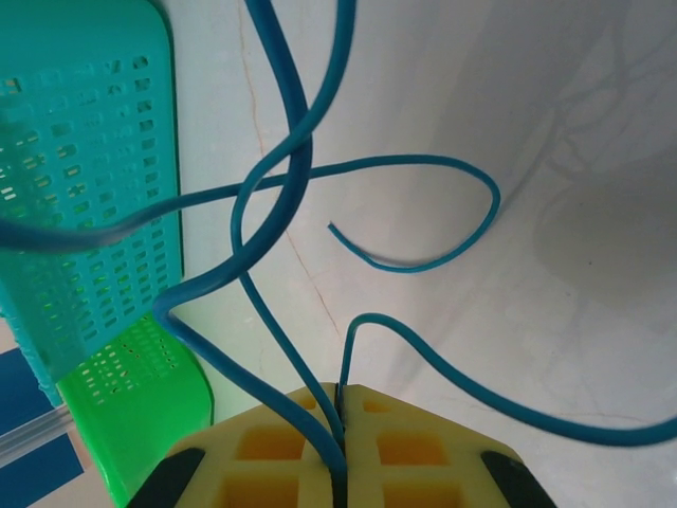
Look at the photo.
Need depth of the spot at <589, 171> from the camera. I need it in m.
~0.085 meters
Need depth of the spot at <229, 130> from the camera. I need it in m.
~0.186 meters
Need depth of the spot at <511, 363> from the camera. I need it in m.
~0.116 meters
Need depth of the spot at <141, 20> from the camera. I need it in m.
~0.180 meters
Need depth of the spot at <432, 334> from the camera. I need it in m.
~0.136 meters
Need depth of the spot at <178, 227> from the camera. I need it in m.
~0.271 meters
